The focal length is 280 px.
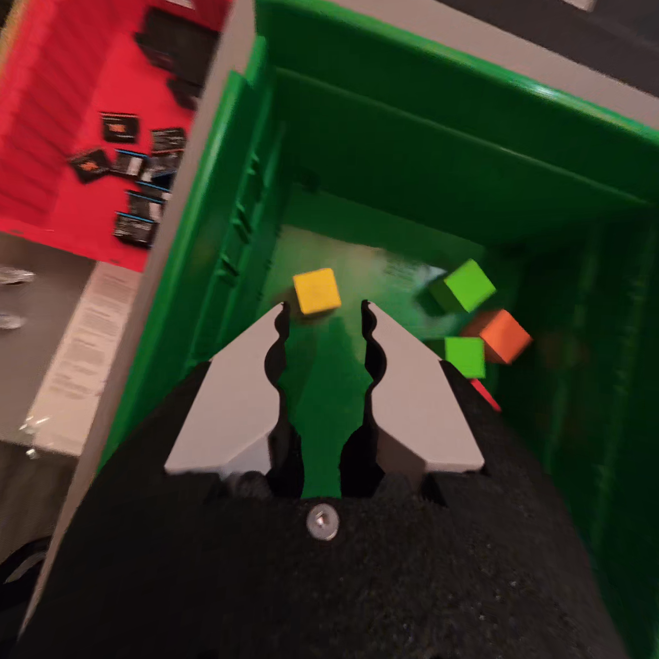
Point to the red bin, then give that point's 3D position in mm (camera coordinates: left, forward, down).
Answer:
(53,107), at (391, 392, -315)

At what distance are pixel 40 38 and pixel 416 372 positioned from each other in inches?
24.26

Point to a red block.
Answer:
(485, 395)

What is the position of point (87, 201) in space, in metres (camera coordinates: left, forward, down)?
(0.382, 0.437, -0.201)

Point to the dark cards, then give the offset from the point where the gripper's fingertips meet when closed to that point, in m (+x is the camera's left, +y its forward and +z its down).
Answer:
[134,174], offset (0.302, 0.275, -0.225)

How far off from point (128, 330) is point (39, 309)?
0.400m

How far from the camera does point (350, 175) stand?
0.176 metres

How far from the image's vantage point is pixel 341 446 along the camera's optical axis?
0.193 meters

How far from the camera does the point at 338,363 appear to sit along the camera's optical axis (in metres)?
0.196

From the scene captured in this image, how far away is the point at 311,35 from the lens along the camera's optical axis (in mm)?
107

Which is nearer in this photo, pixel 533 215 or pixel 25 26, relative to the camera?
pixel 533 215

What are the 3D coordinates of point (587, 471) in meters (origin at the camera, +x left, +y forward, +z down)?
(-0.129, 0.139, 0.071)

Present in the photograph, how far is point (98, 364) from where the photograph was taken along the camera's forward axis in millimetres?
434

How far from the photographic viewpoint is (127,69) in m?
0.450

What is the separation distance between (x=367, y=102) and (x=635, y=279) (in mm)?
160

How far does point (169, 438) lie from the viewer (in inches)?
2.68

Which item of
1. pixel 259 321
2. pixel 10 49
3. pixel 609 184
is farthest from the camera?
pixel 10 49

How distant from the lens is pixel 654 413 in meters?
0.121

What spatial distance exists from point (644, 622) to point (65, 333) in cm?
63.5

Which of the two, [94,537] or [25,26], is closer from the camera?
[94,537]
